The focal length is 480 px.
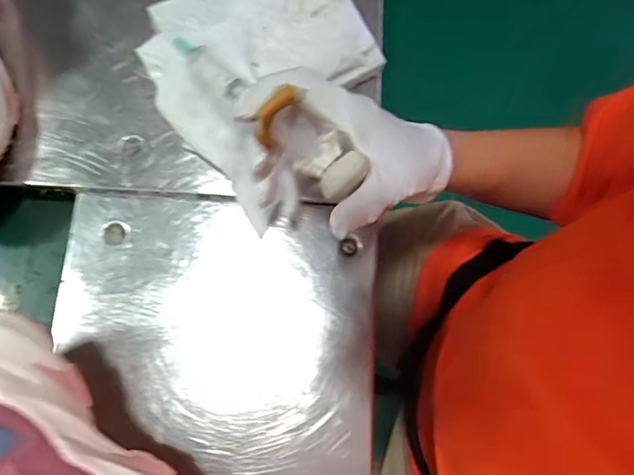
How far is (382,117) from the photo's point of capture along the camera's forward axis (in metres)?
0.310

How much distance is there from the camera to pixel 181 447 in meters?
0.341

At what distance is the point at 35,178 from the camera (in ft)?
1.245

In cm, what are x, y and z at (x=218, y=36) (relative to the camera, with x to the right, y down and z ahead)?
(-7.6, -15.5, 36.8)

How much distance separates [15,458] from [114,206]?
0.194 metres

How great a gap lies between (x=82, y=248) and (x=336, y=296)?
0.199 metres

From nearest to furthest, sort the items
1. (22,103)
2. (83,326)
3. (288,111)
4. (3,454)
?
(3,454)
(288,111)
(83,326)
(22,103)

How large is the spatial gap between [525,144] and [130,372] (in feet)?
1.132

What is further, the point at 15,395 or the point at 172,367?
the point at 172,367

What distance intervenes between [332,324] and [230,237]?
0.106 m

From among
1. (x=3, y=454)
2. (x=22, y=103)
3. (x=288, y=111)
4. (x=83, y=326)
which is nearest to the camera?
(x=3, y=454)

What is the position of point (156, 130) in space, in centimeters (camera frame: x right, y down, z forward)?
(-13.0, -8.7, 38.7)

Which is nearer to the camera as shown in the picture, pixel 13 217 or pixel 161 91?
pixel 161 91

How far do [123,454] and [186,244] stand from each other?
0.493 ft

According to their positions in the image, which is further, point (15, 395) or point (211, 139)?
point (211, 139)

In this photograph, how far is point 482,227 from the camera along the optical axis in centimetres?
56.6

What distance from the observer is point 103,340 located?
13.96 inches

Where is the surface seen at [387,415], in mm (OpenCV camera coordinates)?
(77, 193, 530)

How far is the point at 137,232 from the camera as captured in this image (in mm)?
373

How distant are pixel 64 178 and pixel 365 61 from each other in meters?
0.260

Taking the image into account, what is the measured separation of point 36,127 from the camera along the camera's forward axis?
39.0cm

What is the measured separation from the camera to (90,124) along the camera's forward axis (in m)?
0.394

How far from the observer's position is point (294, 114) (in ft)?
0.965
